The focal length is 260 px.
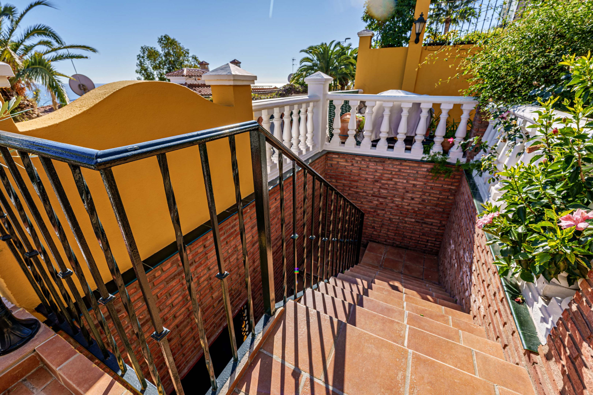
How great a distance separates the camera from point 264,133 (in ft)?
3.70

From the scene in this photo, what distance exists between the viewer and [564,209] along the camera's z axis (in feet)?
4.43

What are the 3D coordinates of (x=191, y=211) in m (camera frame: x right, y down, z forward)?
(-0.99, 0.14, 2.46)

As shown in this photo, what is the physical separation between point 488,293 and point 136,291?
279 cm

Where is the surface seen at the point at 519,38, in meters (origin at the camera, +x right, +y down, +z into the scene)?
(2.31, -1.65, 2.69)

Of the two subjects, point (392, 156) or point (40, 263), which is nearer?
point (40, 263)

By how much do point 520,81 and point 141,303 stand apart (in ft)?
13.8

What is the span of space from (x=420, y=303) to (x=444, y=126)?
9.30 ft

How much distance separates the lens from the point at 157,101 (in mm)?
1943

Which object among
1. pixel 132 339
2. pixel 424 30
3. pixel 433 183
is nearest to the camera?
pixel 132 339

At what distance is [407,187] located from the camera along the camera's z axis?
4.81 meters

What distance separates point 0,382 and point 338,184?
4822 millimetres

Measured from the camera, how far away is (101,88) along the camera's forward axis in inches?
68.3

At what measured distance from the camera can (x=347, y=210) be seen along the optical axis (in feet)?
13.9

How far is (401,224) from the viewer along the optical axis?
521 centimetres

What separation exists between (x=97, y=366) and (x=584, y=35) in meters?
4.33

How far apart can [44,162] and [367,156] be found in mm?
4636

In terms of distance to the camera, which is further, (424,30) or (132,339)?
(424,30)

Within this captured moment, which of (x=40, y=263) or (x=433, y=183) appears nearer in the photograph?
(x=40, y=263)

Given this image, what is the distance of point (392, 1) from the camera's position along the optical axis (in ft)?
29.2

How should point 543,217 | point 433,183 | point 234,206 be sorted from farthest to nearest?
point 433,183 → point 234,206 → point 543,217

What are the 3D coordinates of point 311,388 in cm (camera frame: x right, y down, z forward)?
(7, 89, 122)

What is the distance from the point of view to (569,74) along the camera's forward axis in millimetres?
2289
